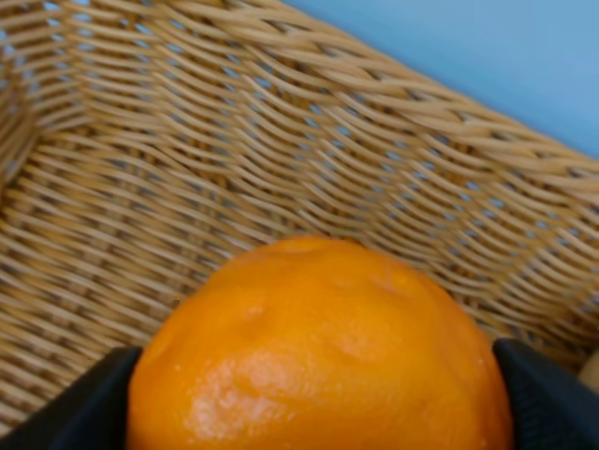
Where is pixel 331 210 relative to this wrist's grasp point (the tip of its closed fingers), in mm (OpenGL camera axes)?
(6, 37, -65)

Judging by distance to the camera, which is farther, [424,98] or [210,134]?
[210,134]

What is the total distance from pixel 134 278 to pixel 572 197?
0.128 m

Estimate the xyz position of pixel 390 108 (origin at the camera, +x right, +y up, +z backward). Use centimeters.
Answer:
(2.4, 3.2, -15.0)

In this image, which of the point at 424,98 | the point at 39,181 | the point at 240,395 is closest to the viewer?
the point at 240,395

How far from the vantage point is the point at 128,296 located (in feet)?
0.566

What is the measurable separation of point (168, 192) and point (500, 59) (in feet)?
0.351

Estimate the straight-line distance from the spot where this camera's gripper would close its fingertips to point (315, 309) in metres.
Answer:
0.037

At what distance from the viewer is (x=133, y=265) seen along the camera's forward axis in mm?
175

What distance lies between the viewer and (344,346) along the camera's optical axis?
84 mm

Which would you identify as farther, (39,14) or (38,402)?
(39,14)

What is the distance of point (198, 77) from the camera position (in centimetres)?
16.2

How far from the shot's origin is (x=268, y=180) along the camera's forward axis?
183 mm

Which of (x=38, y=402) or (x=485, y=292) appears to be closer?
(x=38, y=402)

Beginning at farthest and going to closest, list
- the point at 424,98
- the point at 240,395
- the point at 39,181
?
the point at 39,181 > the point at 424,98 > the point at 240,395

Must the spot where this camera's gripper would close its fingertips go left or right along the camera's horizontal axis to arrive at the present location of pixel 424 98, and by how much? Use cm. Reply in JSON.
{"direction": "right", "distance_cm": 2.9}

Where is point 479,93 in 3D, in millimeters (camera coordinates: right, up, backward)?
(54, 40, -170)

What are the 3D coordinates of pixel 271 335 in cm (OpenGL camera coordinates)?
(-0.4, -1.6, -8.5)

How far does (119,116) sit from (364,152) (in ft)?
0.255

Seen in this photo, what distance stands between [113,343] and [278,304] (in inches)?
3.80

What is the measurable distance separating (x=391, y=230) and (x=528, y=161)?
50mm

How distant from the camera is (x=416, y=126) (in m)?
0.152

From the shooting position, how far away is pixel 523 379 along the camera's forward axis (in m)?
0.105

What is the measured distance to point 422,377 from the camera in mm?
85

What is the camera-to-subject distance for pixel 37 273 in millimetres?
168

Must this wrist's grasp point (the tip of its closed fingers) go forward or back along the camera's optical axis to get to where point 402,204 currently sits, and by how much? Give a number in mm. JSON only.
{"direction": "forward", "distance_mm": 54}
